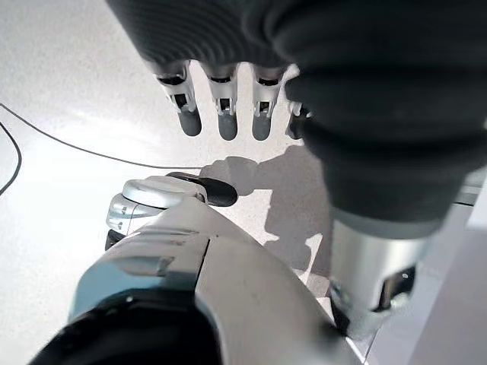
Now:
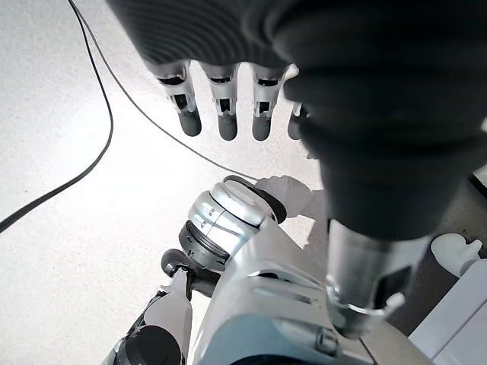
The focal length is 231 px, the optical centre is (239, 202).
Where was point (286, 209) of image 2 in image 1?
[236, 188]
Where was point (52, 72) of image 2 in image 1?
out of view
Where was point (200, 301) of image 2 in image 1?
hidden
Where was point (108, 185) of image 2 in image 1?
[45, 224]
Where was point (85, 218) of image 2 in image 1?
[34, 265]
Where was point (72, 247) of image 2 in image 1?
[32, 298]
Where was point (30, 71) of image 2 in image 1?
out of view
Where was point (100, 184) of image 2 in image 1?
[36, 225]
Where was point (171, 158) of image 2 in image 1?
[102, 174]
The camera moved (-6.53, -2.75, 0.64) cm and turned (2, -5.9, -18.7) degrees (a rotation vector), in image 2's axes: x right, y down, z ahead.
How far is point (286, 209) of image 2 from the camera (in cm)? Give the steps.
Same point in image 1: (236, 188)
Lens distortion: small
With the camera's turn undone = (236, 188) rotated by (-2, 5.9, 18.7) degrees = (263, 200)
Shift in x = 263 - 286 = -23 px
Pixels from centre = 263 - 239 = 24 px
Depth = (focal length * move right - pixels from centre * move ahead) / shift = (231 * (-6.53) - 24 * 0.64) / (-23) = (-1508.43 - 15.36) / (-23) = -1523.79 / (-23) = 66.3 cm
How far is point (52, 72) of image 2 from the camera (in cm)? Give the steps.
Same point in image 1: out of view, so can't triangulate
Depth by eye ~ 58.0 cm
